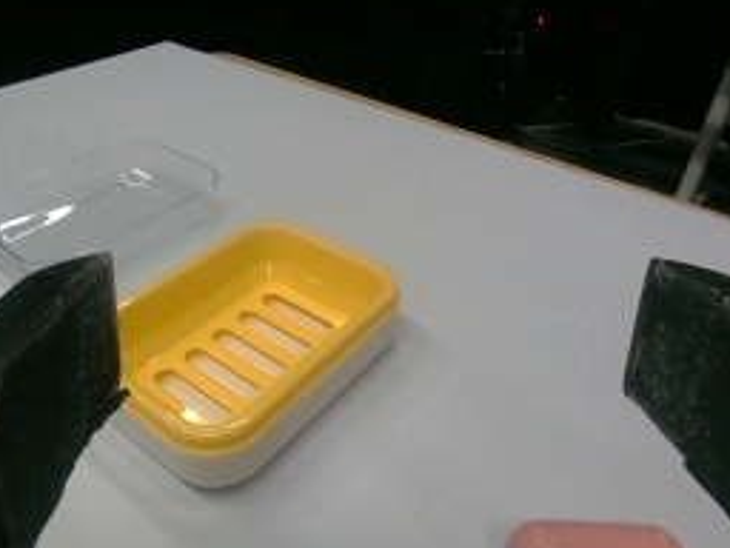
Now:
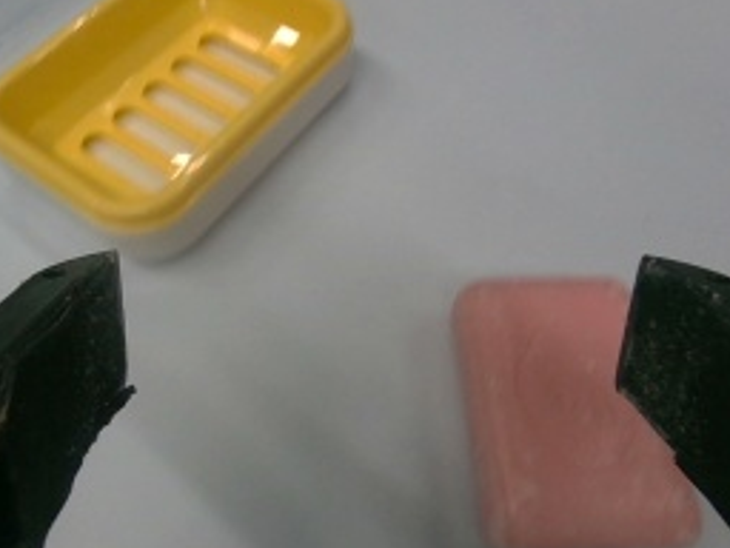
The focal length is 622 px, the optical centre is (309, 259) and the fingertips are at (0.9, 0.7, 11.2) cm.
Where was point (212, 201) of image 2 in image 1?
[272, 435]
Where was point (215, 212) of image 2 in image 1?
[274, 446]
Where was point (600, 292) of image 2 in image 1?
[650, 536]
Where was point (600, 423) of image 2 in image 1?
out of view
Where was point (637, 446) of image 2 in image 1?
out of view
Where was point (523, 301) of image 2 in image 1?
[576, 541]
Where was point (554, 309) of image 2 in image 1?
out of view
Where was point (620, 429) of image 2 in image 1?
out of view
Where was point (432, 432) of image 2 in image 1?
out of view
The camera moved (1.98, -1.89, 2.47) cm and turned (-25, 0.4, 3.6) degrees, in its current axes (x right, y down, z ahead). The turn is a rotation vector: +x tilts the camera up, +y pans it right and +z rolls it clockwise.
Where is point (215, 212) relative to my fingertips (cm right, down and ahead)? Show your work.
Same point in image 1: (274, 446)
Lens distortion: small
Without the rotation = (274, 446) rotated by (25, -0.4, -3.6) degrees = (274, 171)
Parallax in x = 274 − 215 = 59 px
Pixels from centre = 274 − 309 = -35 px
Depth = (focal length × move right − pixels from centre × move ahead) / parallax = (622 × 1.98 − (-35) × 2.47) / 59 = (1231.56 − (-86.45)) / 59 = 1318.01 / 59 = 22.3 cm
Right of the camera = (x − centre x) × depth / focal length = (215 − 309) × 22.3 / 622 = -3.4 cm
Down from the camera = (y − centre y) × depth / focal length = (212 − 259) × 22.3 / 622 = -1.7 cm
Offset = (right, down, depth) − fingertips = (-3.4, -1.7, 22.3) − (0.9, 0.7, 11.2) = (-4.3, -2.4, 11.1) cm
Between the fingers? no
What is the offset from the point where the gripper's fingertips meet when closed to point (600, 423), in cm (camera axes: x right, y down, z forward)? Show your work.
Same point in image 1: out of view, so can't triangulate
Estimated depth ≈ 16.2 cm
Right of the camera = (x − centre x) × depth / focal length = (600 − 309) × 16.2 / 622 = 7.6 cm
Down from the camera = (y − centre y) × depth / focal length = (423 − 259) × 16.2 / 622 = 4.3 cm
Offset = (right, down, depth) − fingertips = (7.6, 4.3, 16.2) − (0.9, 0.7, 11.2) = (6.7, 3.6, 5.0) cm
Between the fingers? no
